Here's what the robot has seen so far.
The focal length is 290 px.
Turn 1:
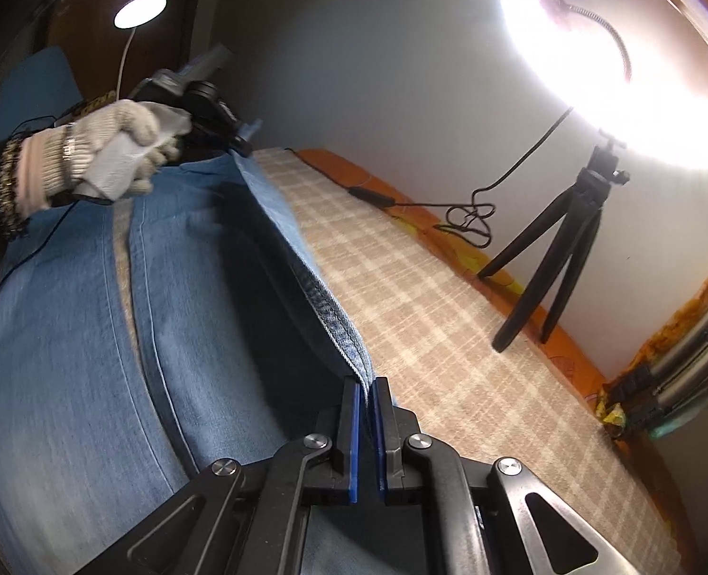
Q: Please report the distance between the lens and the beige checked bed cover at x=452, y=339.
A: approximately 0.237 meters
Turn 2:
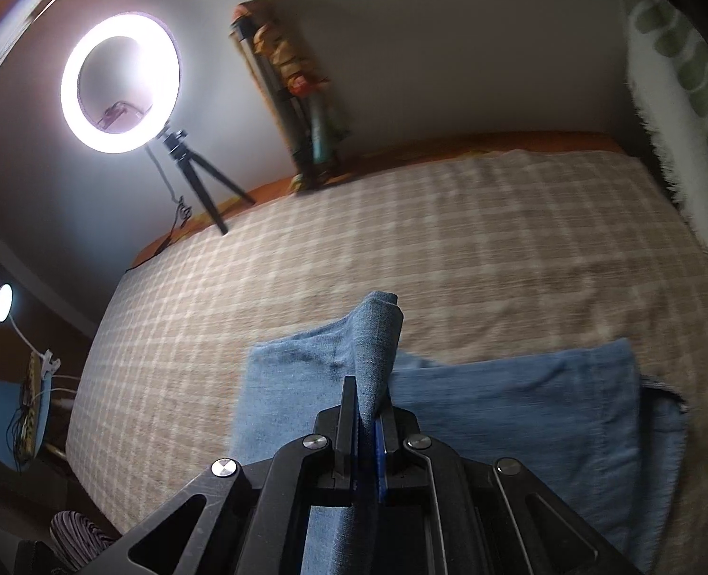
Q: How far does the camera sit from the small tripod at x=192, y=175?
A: approximately 0.405 meters
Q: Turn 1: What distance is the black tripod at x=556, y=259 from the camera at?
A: approximately 0.198 meters
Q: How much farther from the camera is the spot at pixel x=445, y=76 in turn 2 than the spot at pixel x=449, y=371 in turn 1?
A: 0.117 meters
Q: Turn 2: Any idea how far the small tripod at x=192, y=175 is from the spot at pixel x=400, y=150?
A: approximately 0.342 meters
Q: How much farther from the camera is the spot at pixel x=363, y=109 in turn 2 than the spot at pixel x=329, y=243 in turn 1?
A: 0.096 meters
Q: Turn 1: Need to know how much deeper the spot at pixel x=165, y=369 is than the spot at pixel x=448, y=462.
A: approximately 0.095 meters
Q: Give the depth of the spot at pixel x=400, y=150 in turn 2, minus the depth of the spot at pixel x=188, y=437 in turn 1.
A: 0.293 meters
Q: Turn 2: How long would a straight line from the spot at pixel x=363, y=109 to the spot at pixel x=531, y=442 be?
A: approximately 0.459 meters
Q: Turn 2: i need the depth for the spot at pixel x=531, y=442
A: approximately 0.142 meters
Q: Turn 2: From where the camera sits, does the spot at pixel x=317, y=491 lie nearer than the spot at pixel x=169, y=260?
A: yes
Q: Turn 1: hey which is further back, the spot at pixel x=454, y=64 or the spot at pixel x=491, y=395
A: the spot at pixel x=454, y=64
